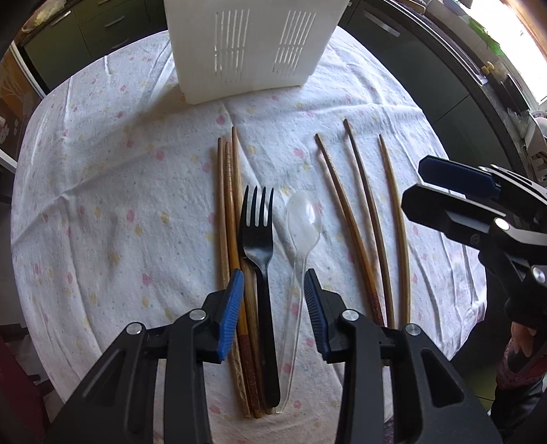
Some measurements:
depth to the surface at (230,100): 17.6 cm
the surface at (282,239) depth from viewpoint: 15.5 cm
3D distance between the surface at (129,91) and the surface at (157,63): 5.4 cm
nearer to lens (the black plastic fork at (259,259) / the surface at (266,116)): the black plastic fork at (259,259)
distance camera to the surface at (171,186): 14.9 cm
the surface at (307,115) depth (from camera): 18.7 cm
distance the surface at (230,100) to the surface at (171,186): 9.9 cm
viewer distance to the surface at (129,91): 16.2 cm
